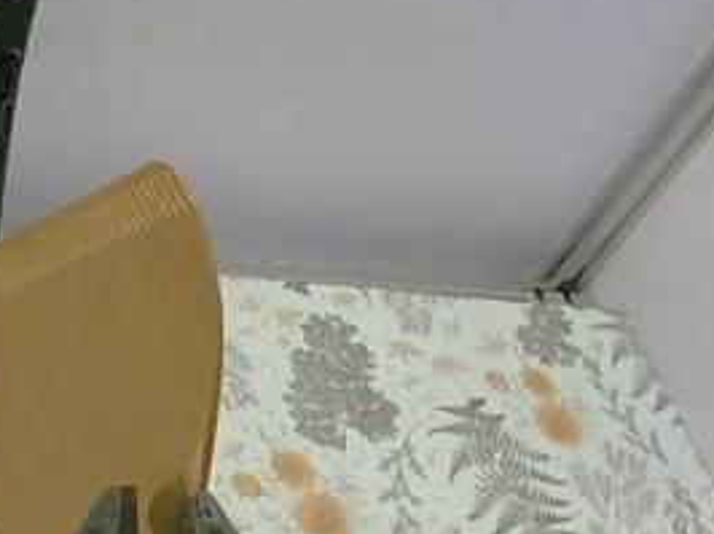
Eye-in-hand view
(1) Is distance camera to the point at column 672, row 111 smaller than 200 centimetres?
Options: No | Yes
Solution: Yes
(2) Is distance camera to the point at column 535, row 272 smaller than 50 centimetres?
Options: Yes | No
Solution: No
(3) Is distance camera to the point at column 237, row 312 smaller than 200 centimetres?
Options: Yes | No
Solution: Yes
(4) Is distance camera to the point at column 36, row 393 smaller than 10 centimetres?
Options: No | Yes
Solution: No
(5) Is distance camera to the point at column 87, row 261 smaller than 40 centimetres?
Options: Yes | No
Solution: Yes
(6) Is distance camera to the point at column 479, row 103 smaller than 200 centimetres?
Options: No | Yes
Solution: Yes
